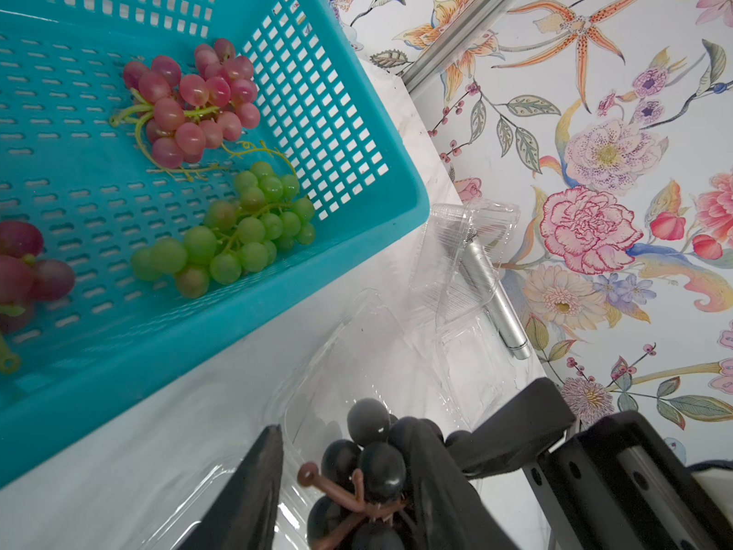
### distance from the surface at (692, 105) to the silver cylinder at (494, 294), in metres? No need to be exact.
They're about 0.38 m apart.

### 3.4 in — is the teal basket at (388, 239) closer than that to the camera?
No

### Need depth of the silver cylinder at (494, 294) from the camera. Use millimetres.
About 488 mm from the camera.

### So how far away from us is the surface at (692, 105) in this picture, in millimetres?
It's roughly 468 mm from the lens.

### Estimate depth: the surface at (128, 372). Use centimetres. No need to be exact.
8 cm.

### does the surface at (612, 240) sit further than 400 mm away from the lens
Yes

